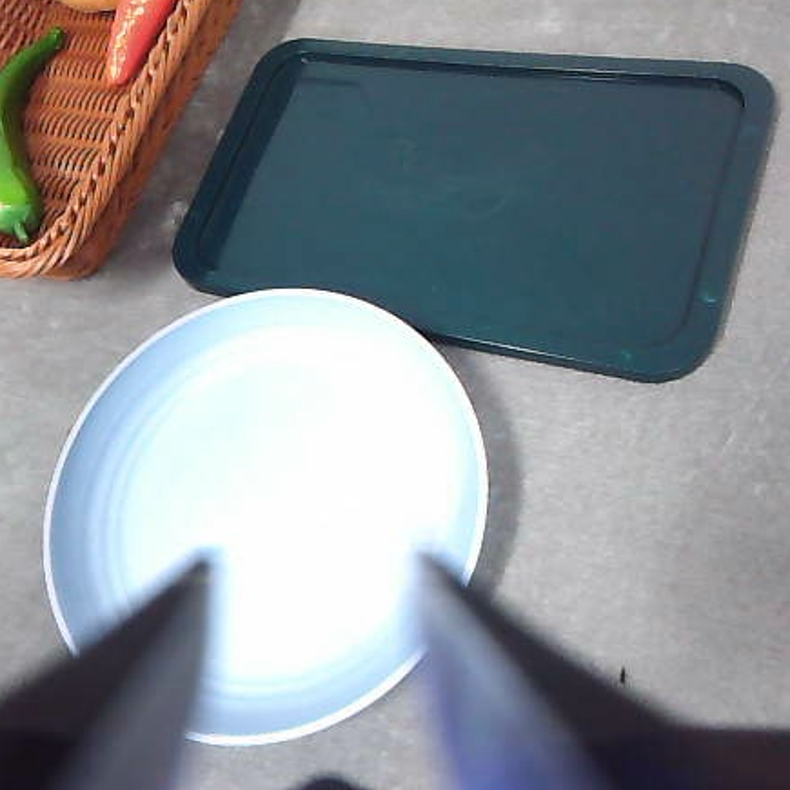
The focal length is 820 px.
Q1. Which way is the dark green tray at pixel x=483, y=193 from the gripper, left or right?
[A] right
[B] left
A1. A

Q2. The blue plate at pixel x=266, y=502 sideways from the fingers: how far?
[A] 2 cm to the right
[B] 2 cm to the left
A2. B

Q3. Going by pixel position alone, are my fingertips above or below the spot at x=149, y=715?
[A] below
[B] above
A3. B

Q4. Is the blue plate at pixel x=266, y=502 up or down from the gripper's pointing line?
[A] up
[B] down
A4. B

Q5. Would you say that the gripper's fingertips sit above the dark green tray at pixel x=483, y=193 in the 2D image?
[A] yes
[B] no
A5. B

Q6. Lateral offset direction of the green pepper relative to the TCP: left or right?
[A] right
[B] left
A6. B

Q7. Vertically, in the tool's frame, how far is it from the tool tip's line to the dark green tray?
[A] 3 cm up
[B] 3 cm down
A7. A

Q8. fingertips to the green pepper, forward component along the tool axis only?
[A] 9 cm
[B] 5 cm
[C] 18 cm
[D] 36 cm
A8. D

